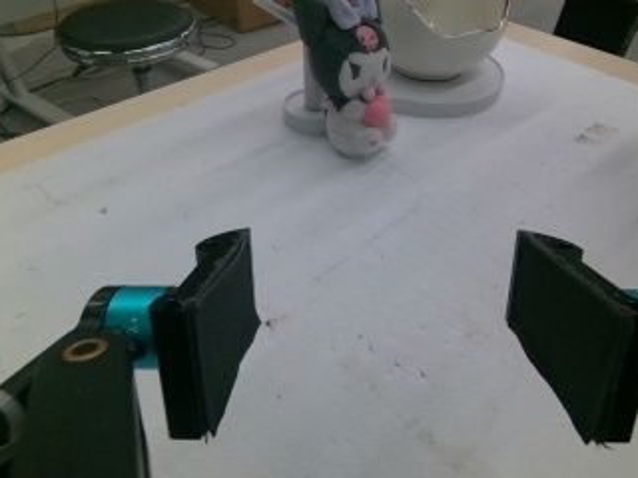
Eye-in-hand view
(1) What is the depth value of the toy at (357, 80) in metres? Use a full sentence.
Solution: The depth of the toy at (357, 80) is 0.314 metres.
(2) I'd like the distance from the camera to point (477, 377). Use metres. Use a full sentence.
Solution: Along the camera's viewing axis, point (477, 377) is 0.224 metres out.
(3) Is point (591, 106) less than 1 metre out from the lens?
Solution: Yes.
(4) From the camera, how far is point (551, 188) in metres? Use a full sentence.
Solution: In this image, the depth of point (551, 188) is roughly 0.333 metres.
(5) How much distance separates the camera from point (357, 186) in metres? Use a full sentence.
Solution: The camera is separated from point (357, 186) by 0.331 metres.
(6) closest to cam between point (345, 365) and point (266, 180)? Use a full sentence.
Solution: Point (345, 365) and point (266, 180) differ in depth, and the closer of them is point (345, 365).
